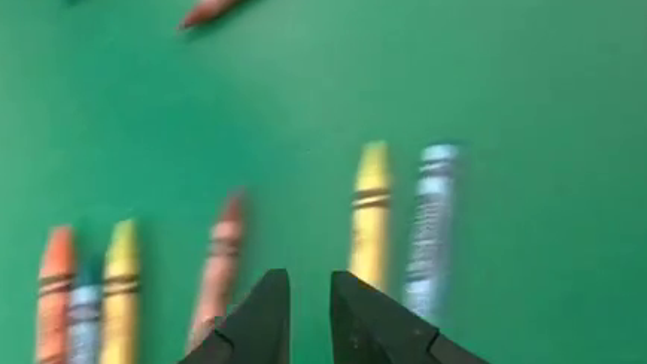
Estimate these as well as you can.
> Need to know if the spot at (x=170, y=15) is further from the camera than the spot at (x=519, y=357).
Yes.
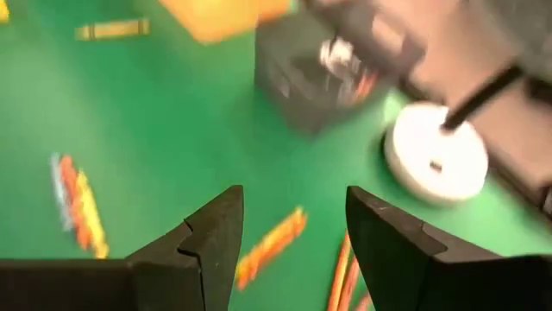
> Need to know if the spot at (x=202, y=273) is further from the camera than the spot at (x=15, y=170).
No.
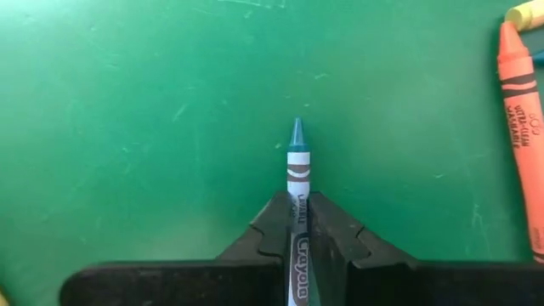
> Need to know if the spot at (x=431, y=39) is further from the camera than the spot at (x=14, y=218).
No.
